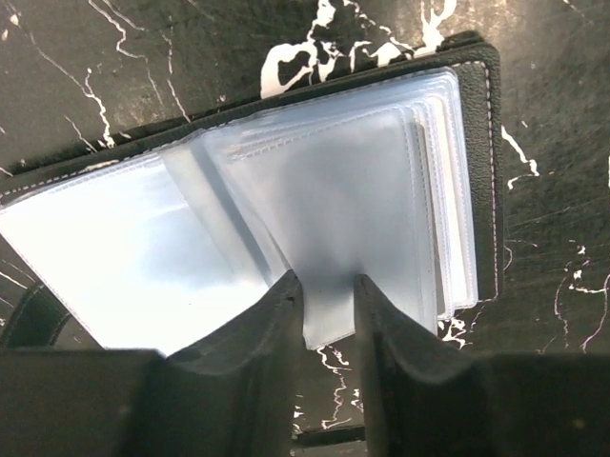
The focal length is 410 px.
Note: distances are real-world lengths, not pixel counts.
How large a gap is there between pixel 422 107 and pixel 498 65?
0.02m

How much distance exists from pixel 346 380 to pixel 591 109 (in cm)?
16.2

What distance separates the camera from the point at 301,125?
116 mm

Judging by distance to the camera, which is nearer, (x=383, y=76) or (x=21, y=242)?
(x=383, y=76)

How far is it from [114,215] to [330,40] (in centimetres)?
8.3

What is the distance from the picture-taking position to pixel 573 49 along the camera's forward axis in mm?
103

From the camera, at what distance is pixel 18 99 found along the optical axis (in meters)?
0.12

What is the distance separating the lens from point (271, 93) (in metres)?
0.12

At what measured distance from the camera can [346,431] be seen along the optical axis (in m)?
0.25

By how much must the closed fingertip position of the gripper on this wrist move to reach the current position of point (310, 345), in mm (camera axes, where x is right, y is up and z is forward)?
(-6, -29, 21)

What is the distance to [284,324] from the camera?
0.10 meters

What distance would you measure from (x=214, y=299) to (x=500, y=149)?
0.11 m

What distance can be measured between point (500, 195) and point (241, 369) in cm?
10.8

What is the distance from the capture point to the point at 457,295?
0.510 ft

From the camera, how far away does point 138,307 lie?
15.4 cm

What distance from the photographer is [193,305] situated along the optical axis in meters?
0.16

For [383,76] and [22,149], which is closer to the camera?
[383,76]

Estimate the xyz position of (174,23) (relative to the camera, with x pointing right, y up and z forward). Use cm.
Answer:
(-3.2, 5.2, 10.6)

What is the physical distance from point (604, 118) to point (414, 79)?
6.0 centimetres

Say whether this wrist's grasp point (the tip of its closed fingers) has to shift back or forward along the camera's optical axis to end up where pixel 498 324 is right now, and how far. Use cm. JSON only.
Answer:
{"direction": "forward", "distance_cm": 2.8}

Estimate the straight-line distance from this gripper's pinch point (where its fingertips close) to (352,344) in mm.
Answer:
57

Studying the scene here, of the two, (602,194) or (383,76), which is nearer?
(383,76)

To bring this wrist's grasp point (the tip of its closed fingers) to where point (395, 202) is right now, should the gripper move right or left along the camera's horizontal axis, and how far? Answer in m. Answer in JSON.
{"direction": "right", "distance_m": 0.020}

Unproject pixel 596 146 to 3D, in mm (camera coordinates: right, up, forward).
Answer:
(90, 25, 120)

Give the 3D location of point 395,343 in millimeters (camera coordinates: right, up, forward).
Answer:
(18, -23, 82)
